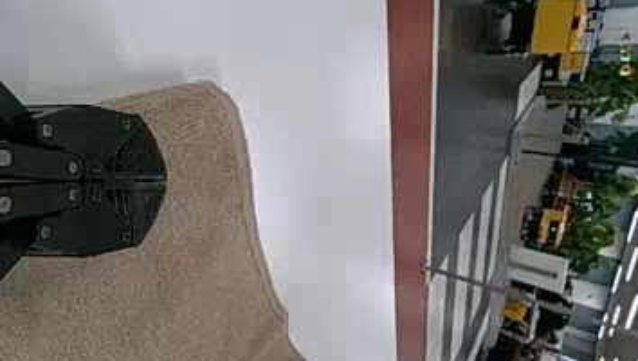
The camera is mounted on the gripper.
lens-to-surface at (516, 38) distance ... 4.25 meters
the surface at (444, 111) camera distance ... 3.33 meters
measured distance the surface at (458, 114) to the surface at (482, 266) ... 3.24 meters
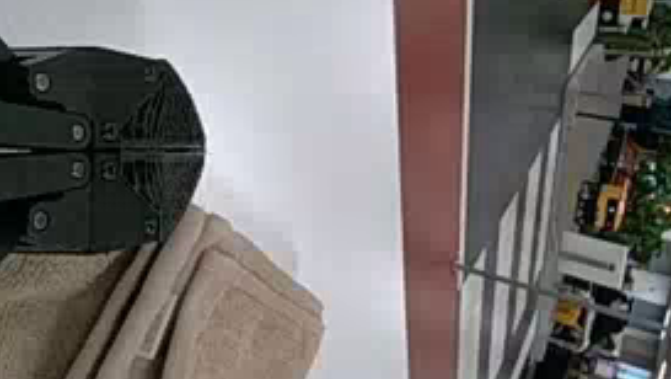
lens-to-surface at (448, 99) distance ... 2.94 meters
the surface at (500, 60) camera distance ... 3.68 meters
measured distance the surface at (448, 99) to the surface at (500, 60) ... 1.02 meters
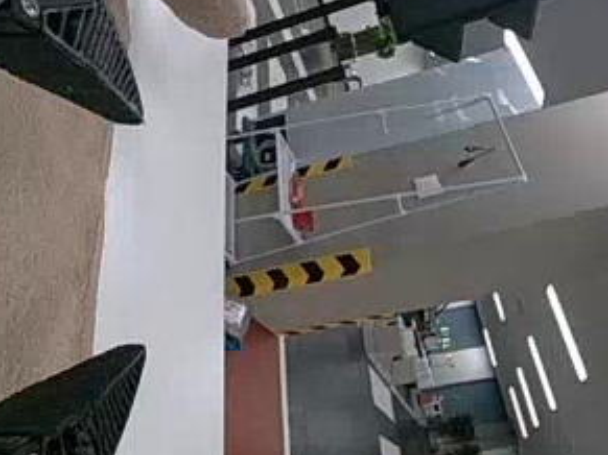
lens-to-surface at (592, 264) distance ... 2.48 meters
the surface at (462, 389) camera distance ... 13.96 meters
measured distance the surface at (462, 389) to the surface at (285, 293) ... 13.38 meters
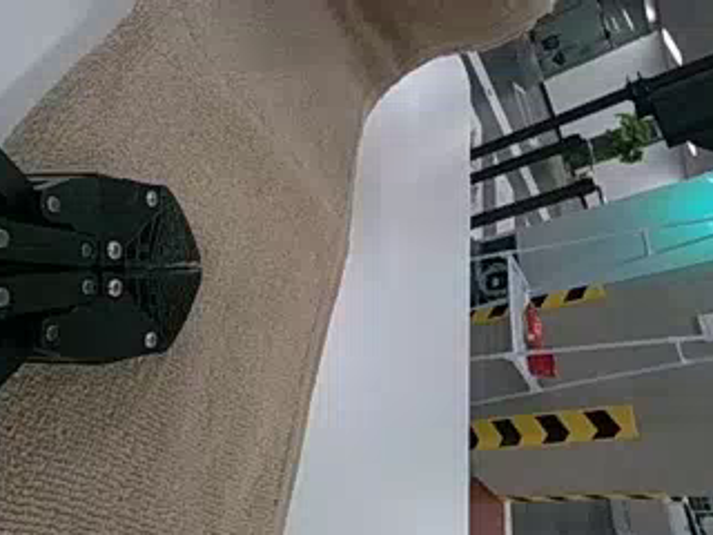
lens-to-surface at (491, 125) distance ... 5.05 meters
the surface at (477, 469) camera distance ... 2.38 meters
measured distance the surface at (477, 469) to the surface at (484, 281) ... 0.97 meters
